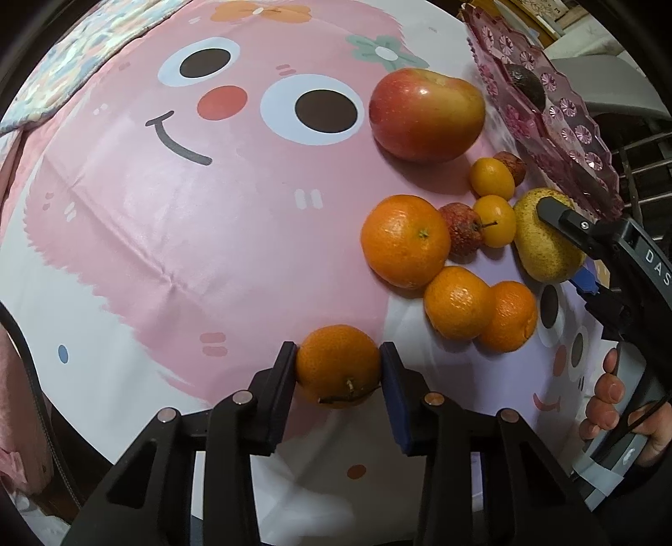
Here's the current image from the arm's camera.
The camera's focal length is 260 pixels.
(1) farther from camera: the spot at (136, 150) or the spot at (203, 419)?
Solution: Comparing the spot at (203, 419) and the spot at (136, 150), the more distant object is the spot at (136, 150).
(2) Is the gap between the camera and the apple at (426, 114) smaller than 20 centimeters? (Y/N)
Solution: Y
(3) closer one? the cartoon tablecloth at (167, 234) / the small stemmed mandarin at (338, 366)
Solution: Of the cartoon tablecloth at (167, 234) and the small stemmed mandarin at (338, 366), the one in front from the camera's view is the small stemmed mandarin.
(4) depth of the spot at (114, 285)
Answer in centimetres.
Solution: The photo places the spot at (114, 285) at a depth of 10.9 centimeters.
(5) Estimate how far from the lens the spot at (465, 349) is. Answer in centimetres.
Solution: In camera coordinates, the spot at (465, 349) has a depth of 15.2 centimeters.
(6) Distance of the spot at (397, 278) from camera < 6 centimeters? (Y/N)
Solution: N
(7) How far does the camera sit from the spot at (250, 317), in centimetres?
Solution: From where the picture was taken, the spot at (250, 317) is about 12.6 centimeters away.
